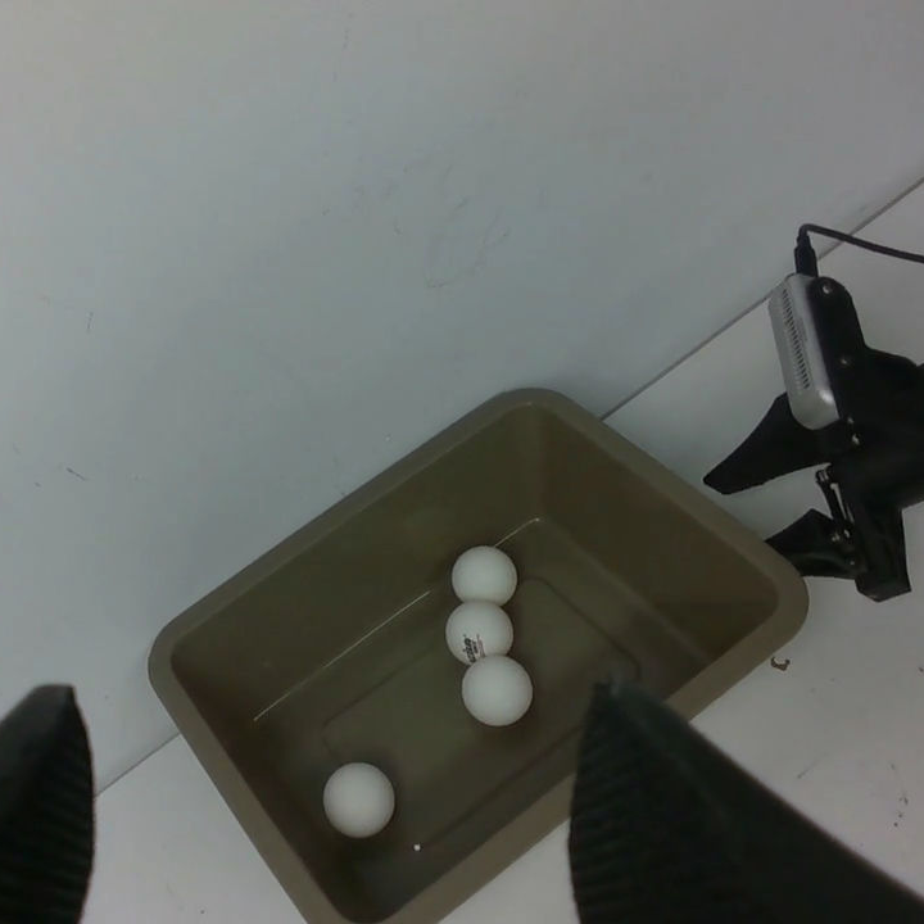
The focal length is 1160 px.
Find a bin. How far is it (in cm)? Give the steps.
Pixel: (199, 642)
Endpoints: (238, 818), (695, 489)
Size in the image = sqrt((695 - 238)^2 + (818 - 489)^2) = 563 px
True size: about 30.5 cm
Depth = focal length * true size / size in the image = 1160 * 30.5 / 563 = 62.8 cm
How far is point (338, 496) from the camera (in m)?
0.686
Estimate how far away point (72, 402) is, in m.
0.532
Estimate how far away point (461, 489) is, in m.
0.715
